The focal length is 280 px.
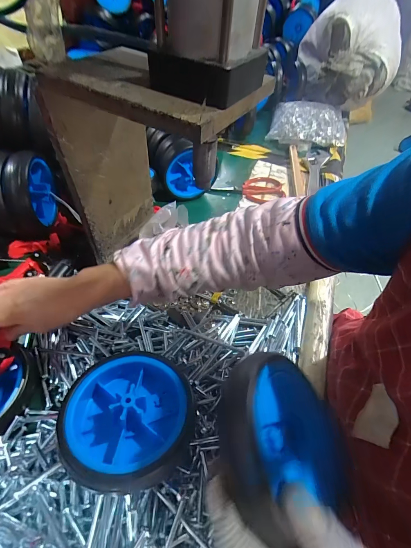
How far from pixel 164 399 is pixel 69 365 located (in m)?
0.16

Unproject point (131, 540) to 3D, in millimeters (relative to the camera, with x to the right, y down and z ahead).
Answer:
(-67, 241, 249)

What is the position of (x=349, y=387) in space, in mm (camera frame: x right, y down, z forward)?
(166, 132, 319)

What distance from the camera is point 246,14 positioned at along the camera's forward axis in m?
0.19

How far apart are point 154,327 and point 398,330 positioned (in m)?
0.31

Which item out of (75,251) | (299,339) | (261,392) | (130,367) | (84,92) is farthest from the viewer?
(75,251)

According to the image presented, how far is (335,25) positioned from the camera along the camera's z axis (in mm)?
785

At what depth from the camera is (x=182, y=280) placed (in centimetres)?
34.2

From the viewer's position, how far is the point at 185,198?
2.103ft

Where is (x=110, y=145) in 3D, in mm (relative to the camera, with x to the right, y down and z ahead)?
(-122, -165, 353)

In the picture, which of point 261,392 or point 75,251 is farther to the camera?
point 75,251

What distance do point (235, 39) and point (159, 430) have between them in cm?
33.8

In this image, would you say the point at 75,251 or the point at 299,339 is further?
the point at 75,251

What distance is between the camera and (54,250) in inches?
19.03

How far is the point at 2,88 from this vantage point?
17.07 inches

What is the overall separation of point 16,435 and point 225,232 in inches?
13.81

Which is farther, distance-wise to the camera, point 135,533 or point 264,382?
point 135,533

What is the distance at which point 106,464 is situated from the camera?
0.24 metres

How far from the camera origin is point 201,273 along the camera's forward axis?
13.34 inches

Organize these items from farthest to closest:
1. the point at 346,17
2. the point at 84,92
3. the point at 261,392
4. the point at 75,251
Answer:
1. the point at 346,17
2. the point at 75,251
3. the point at 84,92
4. the point at 261,392

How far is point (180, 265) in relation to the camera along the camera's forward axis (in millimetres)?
332

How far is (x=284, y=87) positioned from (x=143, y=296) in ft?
3.04

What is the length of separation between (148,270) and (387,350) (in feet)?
0.86
